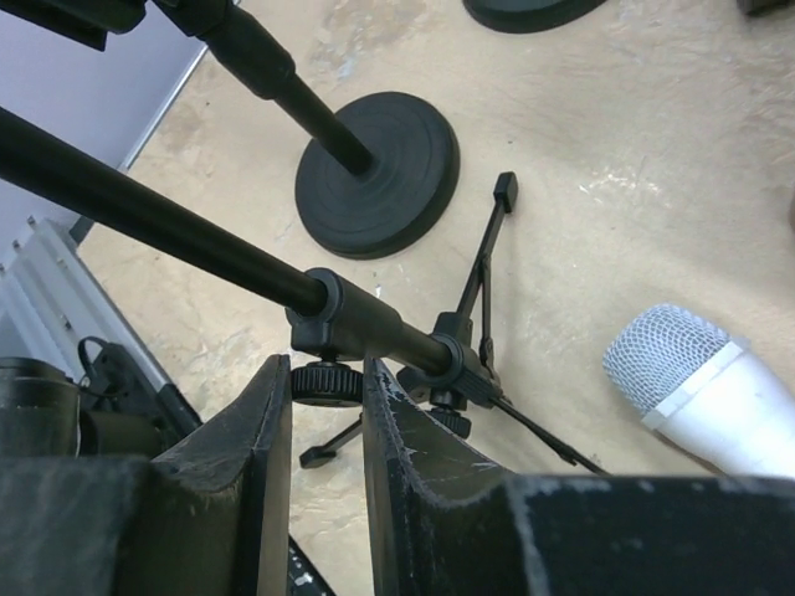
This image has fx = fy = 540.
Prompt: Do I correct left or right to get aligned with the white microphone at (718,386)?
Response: That's right.

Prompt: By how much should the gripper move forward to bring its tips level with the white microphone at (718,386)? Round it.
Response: 3 cm from the fingertips.

